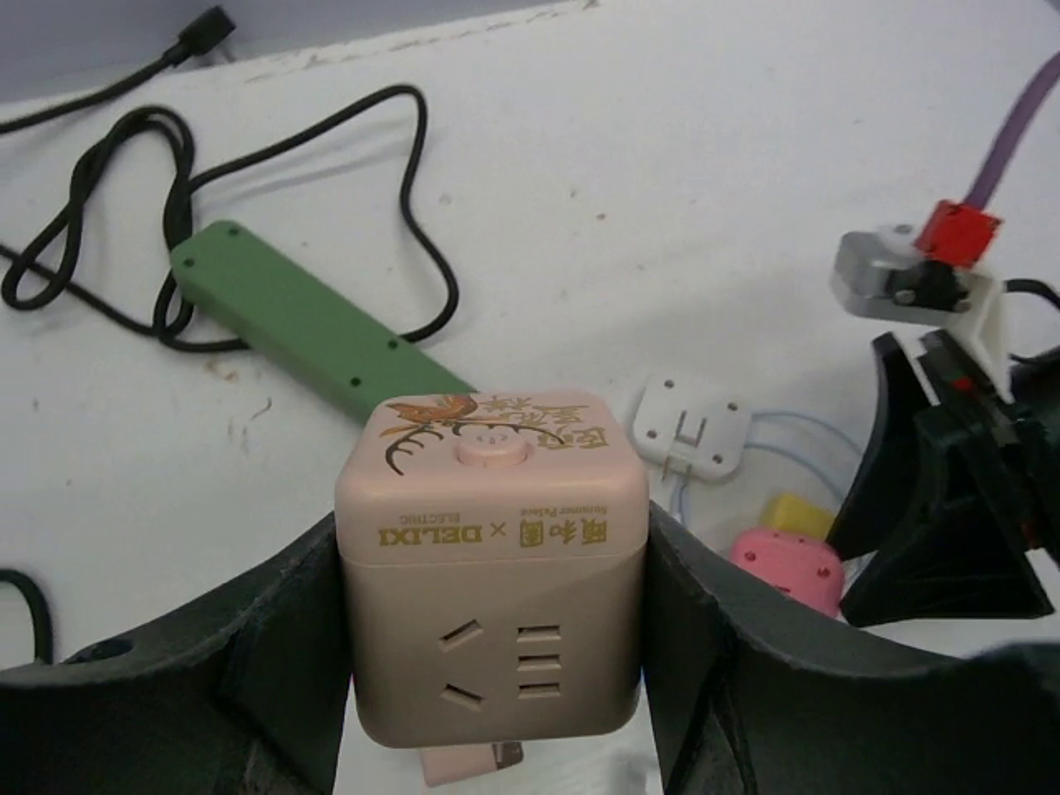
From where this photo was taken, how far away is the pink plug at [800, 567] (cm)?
~33.1cm

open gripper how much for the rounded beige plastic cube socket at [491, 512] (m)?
~0.053m

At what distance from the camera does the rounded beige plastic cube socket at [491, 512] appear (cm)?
~10.9cm

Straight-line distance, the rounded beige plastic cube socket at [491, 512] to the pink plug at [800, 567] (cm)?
~27.2cm

